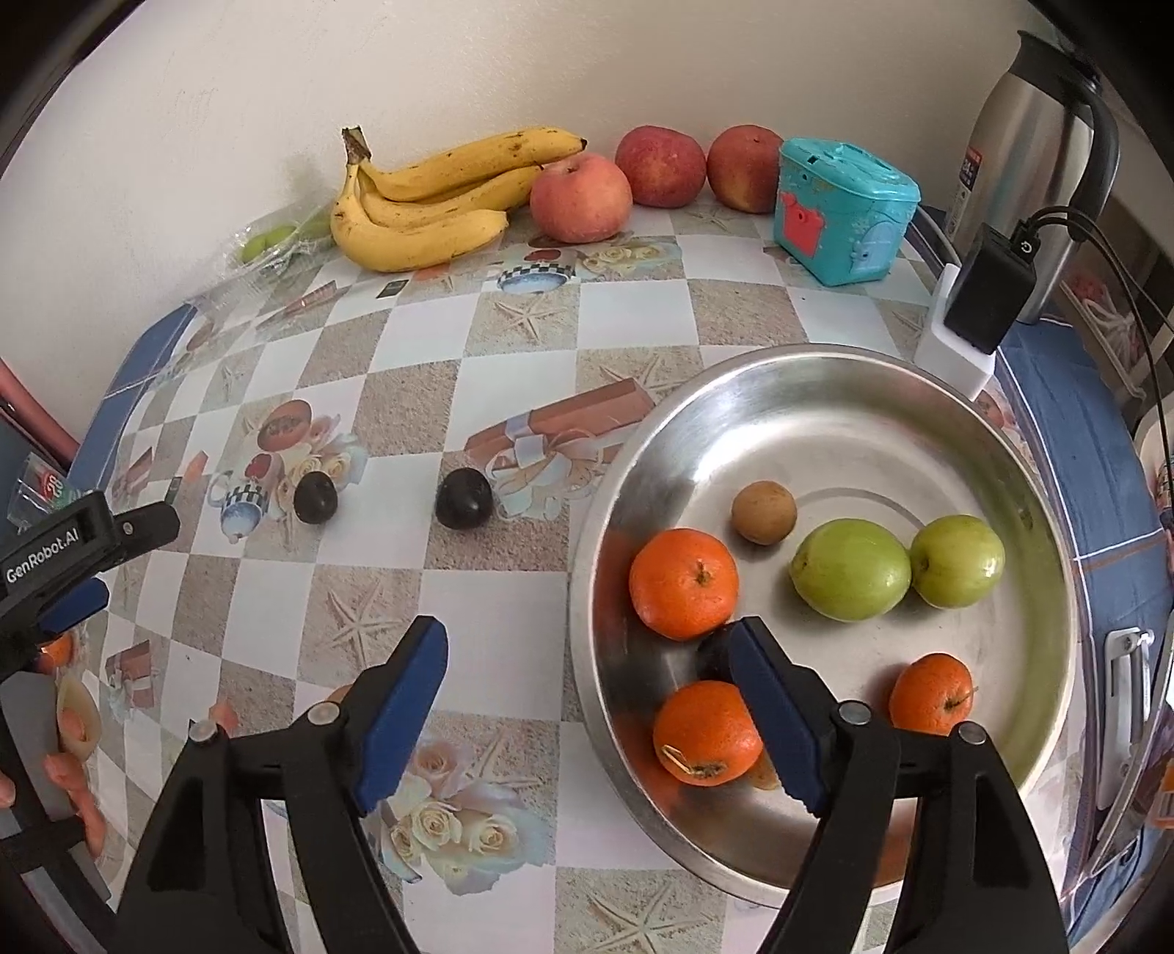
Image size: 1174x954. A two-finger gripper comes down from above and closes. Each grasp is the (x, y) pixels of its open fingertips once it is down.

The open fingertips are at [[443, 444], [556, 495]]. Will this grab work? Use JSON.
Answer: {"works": false, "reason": "slips"}

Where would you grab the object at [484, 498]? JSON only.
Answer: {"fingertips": [[428, 543], [511, 473]]}

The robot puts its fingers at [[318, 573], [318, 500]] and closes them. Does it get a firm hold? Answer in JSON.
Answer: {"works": false, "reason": "finger_hits_object"}

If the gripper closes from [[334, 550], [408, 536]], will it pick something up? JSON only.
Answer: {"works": false, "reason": "misses"}

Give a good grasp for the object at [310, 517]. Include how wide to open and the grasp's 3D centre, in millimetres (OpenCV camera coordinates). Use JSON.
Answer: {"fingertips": [[297, 541], [347, 466]], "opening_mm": 49, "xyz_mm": [-140, -1, 211]}

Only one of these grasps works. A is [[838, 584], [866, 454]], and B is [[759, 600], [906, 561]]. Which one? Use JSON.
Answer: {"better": "B", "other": "finger_hits_object"}

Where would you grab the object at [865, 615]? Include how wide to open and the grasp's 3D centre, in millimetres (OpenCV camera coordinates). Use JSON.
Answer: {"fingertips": [[832, 514], [845, 652]], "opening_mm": 58, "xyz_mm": [103, 30, 158]}

